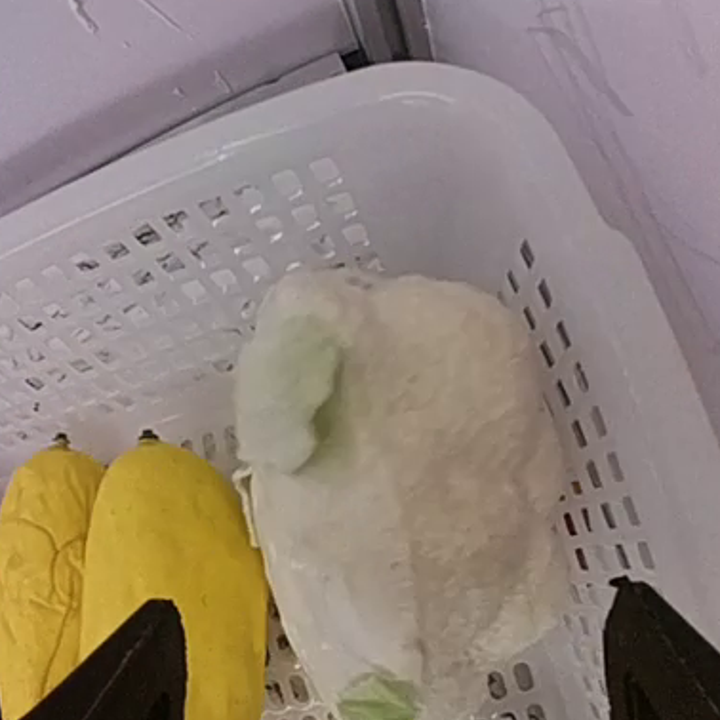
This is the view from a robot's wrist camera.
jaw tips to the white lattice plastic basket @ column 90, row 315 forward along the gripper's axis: 10.9 centimetres
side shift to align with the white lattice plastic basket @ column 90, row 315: left: 9.1 centimetres
